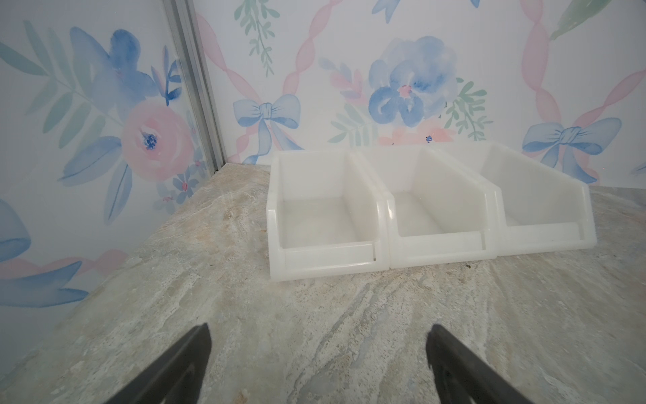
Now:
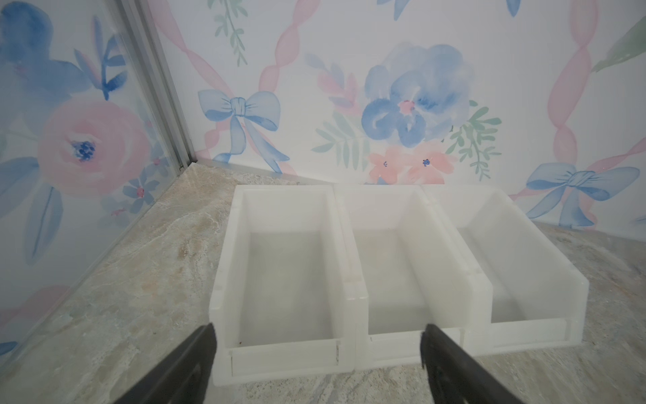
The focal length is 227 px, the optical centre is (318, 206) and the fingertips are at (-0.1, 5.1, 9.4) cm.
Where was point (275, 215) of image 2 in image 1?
[304, 180]
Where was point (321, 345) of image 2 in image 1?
[359, 245]
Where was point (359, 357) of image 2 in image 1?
[393, 255]
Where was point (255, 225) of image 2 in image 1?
[286, 192]
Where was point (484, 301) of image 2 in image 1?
[497, 204]
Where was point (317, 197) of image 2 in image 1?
[340, 157]
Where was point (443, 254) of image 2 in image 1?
[454, 181]
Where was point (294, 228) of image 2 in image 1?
[320, 194]
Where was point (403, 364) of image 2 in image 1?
[433, 263]
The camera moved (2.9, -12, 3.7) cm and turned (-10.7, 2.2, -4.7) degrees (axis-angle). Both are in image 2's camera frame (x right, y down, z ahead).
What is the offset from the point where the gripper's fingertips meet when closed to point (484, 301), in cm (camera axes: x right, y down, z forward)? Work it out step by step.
Match in image 1: (497, 204)
Lens distortion: small
Without the rotation = (497, 204) rotated by (10.7, -2.2, 4.7) degrees = (487, 176)
Shift in y = 176 − 301 = -125 px
Pixels from centre = 176 − 206 = -30 px
Depth = (focal length × move down − pixels from centre × move ahead) / shift = (227 × (-12) − (-30) × 3.7) / (-125) = (-2724 − (-111)) / (-125) = -2613 / (-125) = 20.9 cm
Right of the camera ≈ 15.3 cm
Down from the camera ≈ 8.1 cm
Offset = (right, down, depth) − fingertips = (15.3, 8.1, 20.9) − (-0.1, 5.1, 9.4) = (15.4, 3.0, 11.5) cm
Between the fingers? no
